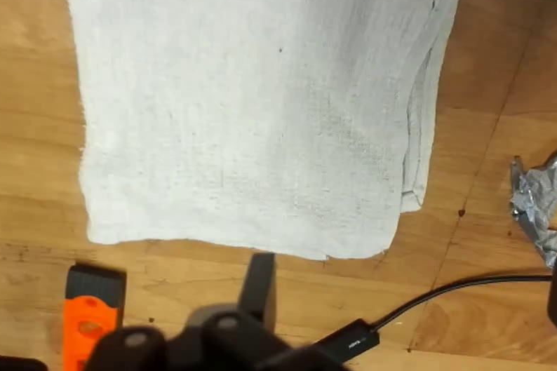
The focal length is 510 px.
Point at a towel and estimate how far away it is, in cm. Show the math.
Position in the image: (261, 48)
Opposite edges: (82, 102), (435, 102)
Span in the image = 435 - 82 = 353 px
Physical span ≈ 21.8 cm
Depth = focal length · physical span / span in the image = 510 · 21.8 / 353 = 31.5 cm
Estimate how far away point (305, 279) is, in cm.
41.0
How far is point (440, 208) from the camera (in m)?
0.37
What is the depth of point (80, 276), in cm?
39.2
